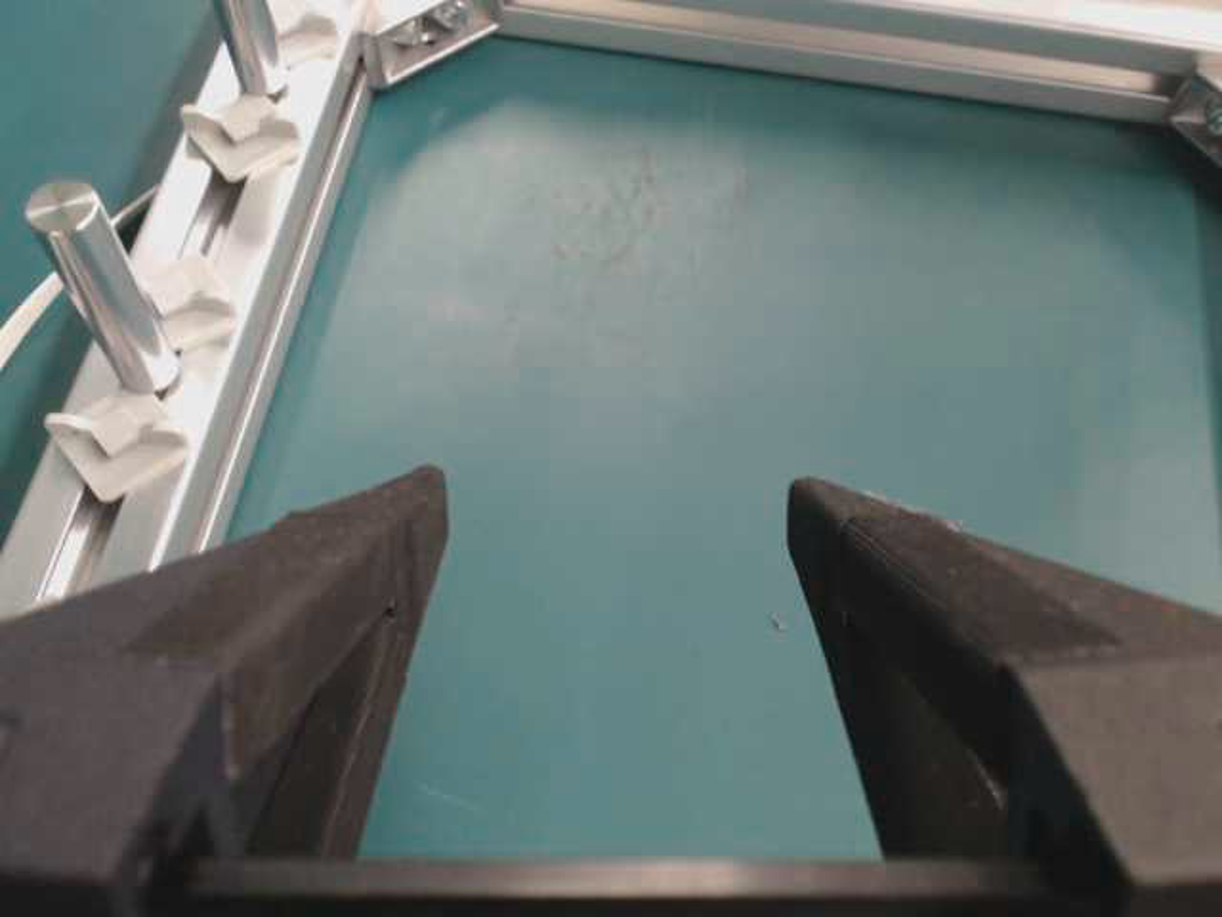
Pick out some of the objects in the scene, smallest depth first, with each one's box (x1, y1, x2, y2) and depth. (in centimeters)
1. silver metal rod: [27, 181, 179, 394]; 19.6 cm
2. white plastic holder: [44, 392, 189, 502]; 22.7 cm
3. white plastic holder: [145, 254, 237, 352]; 24.4 cm
4. aluminum profile rail: [0, 0, 370, 619]; 25.9 cm
5. silver metal rod: [214, 0, 286, 96]; 26.1 cm
6. white plastic holder: [181, 96, 302, 183]; 26.7 cm
7. metal corner bracket: [0, 0, 1222, 619]; 30.7 cm
8. aluminum profile rail: [502, 0, 1222, 122]; 30.8 cm

